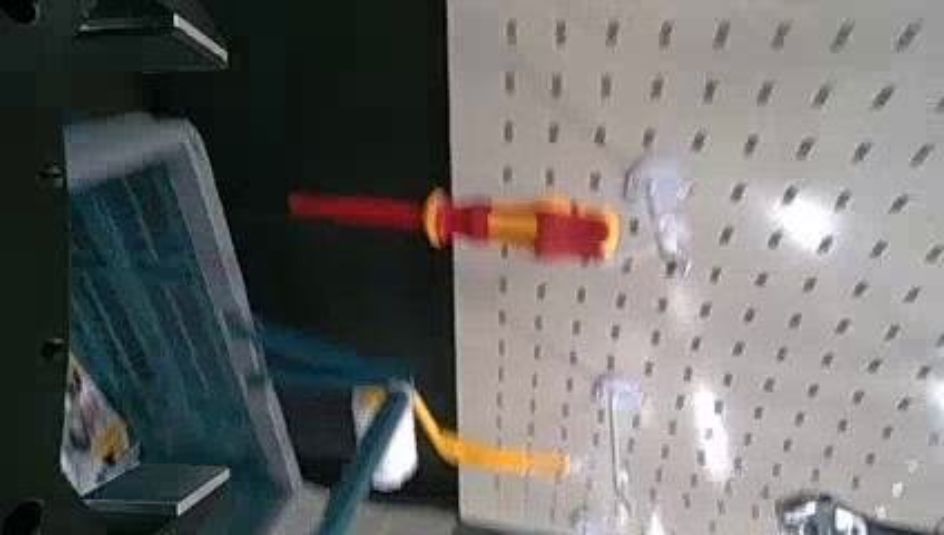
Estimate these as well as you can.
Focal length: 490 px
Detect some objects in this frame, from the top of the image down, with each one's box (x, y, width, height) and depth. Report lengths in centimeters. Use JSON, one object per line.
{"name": "white pegboard", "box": [450, 0, 494, 535], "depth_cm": 33.2}
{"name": "white pegboard hook", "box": [623, 156, 69, 118], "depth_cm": 30.3}
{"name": "red and yellow screwdriver", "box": [289, 189, 330, 70], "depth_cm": 24.2}
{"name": "white pegboard hook", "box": [592, 372, 51, 138], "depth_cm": 38.6}

